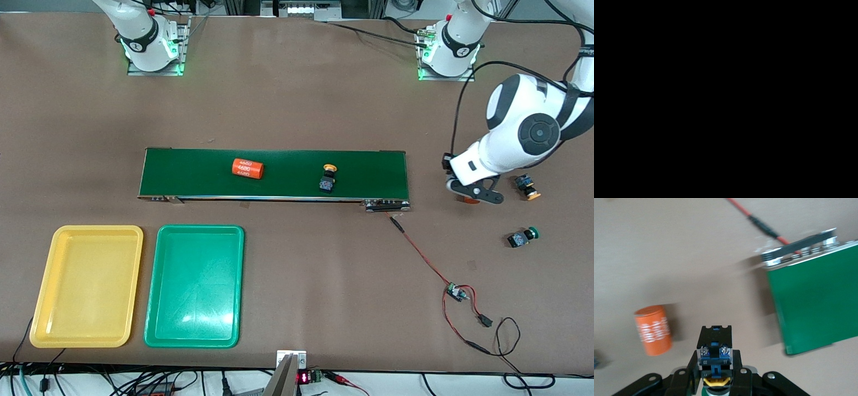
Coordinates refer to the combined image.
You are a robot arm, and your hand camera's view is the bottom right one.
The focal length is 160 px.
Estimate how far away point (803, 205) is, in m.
0.262
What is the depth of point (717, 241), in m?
0.270
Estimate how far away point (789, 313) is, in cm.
24.5
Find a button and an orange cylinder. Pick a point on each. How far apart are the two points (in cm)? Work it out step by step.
Button: pixel (714, 354), depth ≈ 13.2 cm
Orange cylinder: pixel (653, 330), depth ≈ 26.9 cm
Offset across the image ≈ 11.4 cm
Depth offset = 26.9 − 13.2 = 13.7 cm
Straight-line distance = √(offset across the image² + depth offset²) = √(11.4² + 13.7²) = 17.8 cm
